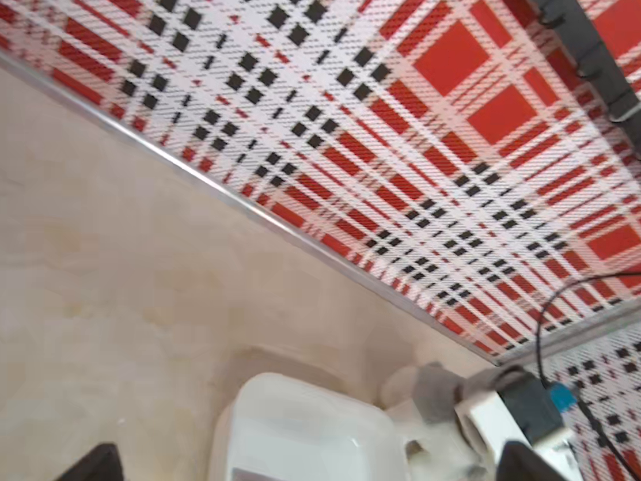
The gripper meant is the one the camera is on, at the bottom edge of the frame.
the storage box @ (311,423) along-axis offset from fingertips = 27 cm
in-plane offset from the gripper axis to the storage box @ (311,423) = right 1 cm, down 31 cm
